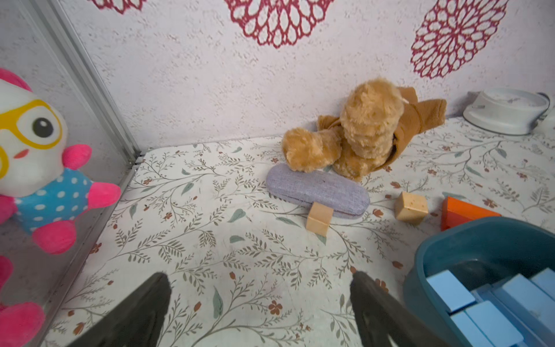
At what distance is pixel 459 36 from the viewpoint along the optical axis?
1.285ft

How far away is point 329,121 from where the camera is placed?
38.8 cm

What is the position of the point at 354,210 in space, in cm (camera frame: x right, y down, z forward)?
(12.2, 4.9, 26.0)

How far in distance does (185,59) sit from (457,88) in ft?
2.00

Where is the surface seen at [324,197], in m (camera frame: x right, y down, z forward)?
(0.084, 0.034, 0.271)

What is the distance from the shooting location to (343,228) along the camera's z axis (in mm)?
275

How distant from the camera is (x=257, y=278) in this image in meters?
0.24

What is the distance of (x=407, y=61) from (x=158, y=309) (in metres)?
0.55

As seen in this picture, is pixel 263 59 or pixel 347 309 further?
pixel 263 59

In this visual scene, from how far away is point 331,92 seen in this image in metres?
0.43

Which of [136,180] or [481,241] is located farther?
[136,180]

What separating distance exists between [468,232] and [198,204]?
352mm

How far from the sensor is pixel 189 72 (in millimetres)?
375

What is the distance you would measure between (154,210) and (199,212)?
0.259 ft

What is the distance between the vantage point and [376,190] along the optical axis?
31.8 centimetres

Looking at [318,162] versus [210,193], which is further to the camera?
[210,193]

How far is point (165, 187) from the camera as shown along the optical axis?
36.1 cm

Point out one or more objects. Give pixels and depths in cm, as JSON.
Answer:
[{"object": "tan cube", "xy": [319, 217], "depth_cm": 25.7}]
